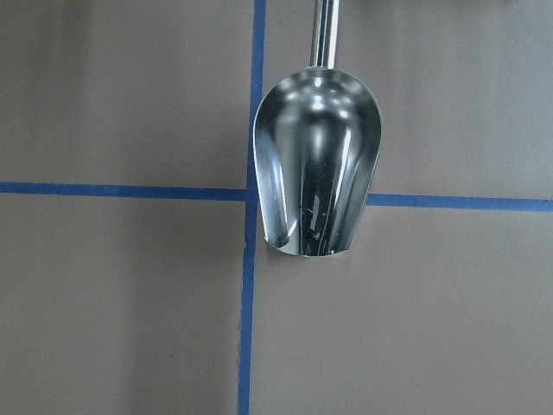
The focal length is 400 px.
Distance from camera to the spot at x=473, y=155: does it exceed 80 cm? -> no
Distance from camera to the spot at x=164, y=274: does it exceed 80 cm? -> no
Distance from camera to the spot at x=181, y=86: does it exceed 20 cm? -> yes
Distance from camera to the spot at x=101, y=275: does it exceed 20 cm? -> yes
Distance from camera to the spot at x=293, y=237: does it exceed 10 cm? -> yes
Distance from camera to the spot at x=152, y=245: does it exceed 60 cm? -> no
Depth of the spot at x=11, y=239 from the viewer? (Unit: centimetres) -> The depth is 34.8 cm.
